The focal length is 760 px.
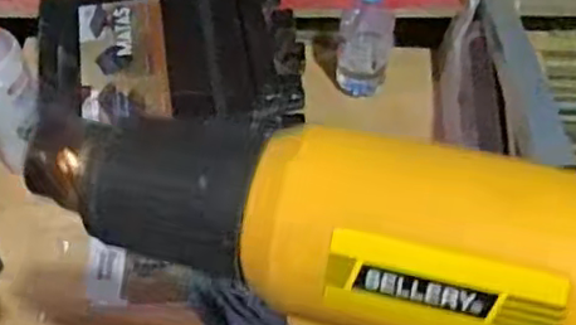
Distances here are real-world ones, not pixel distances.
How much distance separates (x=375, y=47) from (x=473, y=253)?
583mm

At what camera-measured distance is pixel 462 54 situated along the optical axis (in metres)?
0.795

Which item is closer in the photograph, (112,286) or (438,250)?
(438,250)

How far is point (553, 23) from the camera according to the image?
85.0cm

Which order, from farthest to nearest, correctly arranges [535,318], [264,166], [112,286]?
[112,286] > [264,166] > [535,318]

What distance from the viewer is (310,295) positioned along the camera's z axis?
25.6cm

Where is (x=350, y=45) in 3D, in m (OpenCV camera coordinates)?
(0.064, -0.121, 0.803)

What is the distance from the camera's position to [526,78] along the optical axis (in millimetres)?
706

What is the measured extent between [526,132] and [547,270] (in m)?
0.480

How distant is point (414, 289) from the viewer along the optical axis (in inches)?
9.64

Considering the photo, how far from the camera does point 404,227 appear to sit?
0.246 m

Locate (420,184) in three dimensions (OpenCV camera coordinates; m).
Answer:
(0.043, 0.007, 0.249)

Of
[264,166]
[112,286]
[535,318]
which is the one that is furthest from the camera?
[112,286]

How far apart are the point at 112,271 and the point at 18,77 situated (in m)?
0.203

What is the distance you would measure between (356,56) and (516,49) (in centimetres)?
16.3

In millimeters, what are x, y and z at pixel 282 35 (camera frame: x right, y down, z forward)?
(-7, -134, 813)

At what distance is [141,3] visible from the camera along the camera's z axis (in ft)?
2.518

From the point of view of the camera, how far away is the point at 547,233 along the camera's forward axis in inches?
9.36

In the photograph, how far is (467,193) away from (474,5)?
1.917 ft

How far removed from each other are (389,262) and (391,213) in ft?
0.052

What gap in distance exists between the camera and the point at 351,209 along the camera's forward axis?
0.820ft
